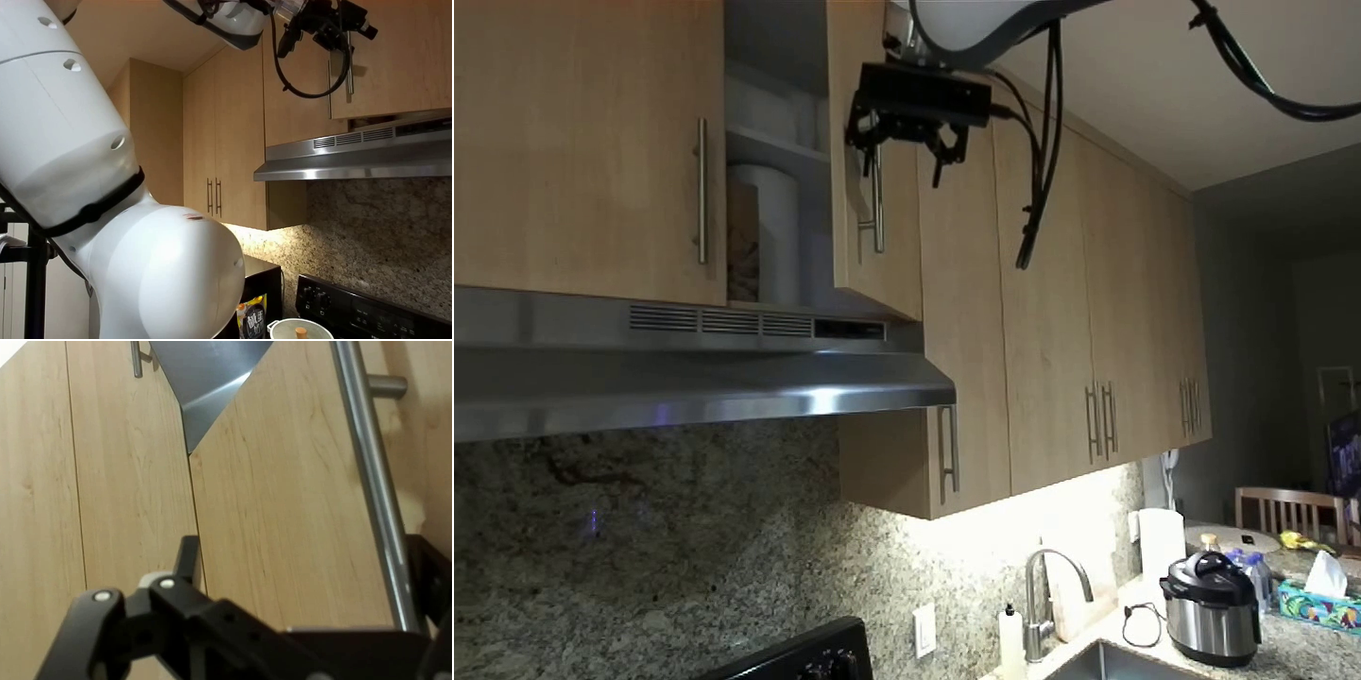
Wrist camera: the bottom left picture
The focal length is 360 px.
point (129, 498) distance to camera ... 55.6 centimeters
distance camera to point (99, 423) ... 61.0 centimeters
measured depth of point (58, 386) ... 69.5 centimeters
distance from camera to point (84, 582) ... 61.0 centimeters
